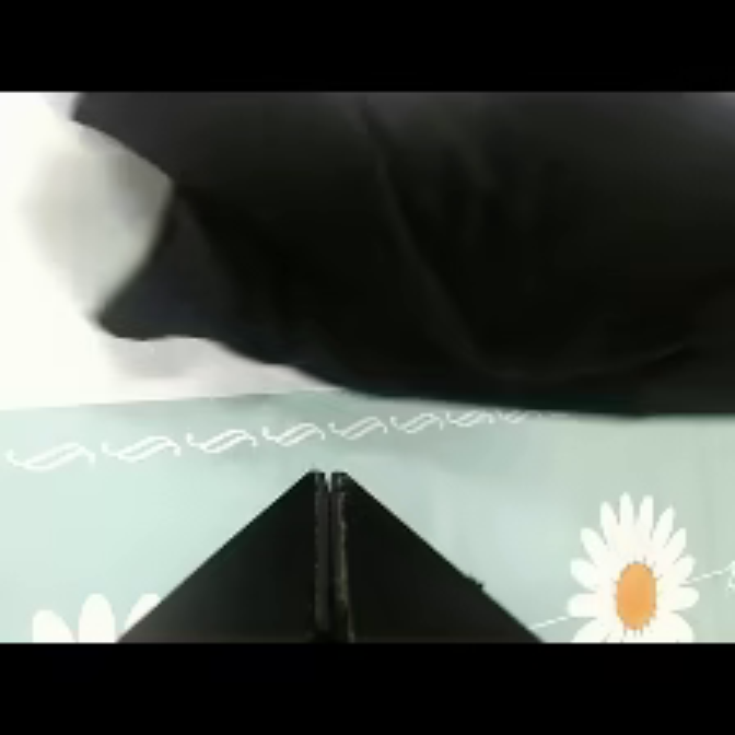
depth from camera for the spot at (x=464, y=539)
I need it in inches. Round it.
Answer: Depth: 15 inches.
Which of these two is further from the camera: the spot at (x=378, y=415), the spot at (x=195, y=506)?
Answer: The spot at (x=378, y=415), I'd say.
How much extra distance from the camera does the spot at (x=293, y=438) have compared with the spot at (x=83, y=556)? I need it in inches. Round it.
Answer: Around 2 inches deeper.
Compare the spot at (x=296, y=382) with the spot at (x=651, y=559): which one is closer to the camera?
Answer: The closer one is the spot at (x=296, y=382).
